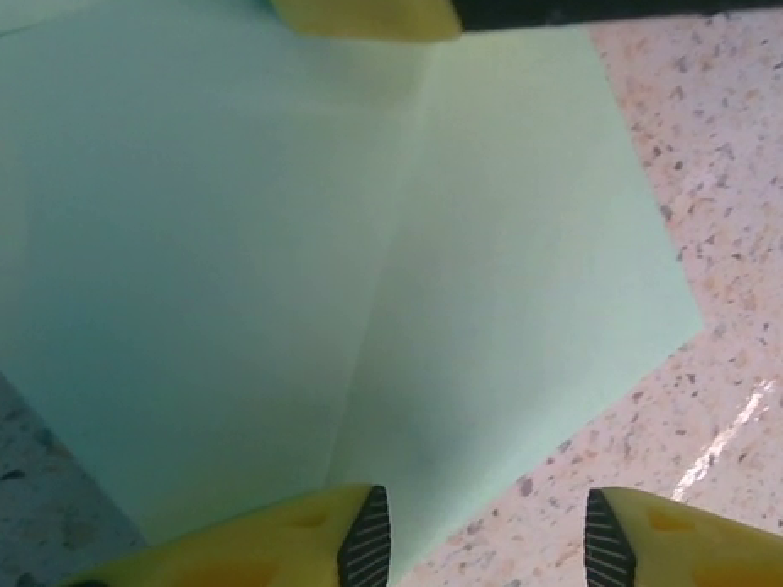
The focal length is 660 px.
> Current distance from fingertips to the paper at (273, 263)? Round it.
5 cm
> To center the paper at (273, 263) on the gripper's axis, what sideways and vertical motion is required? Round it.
3 cm to the left; 3 cm up
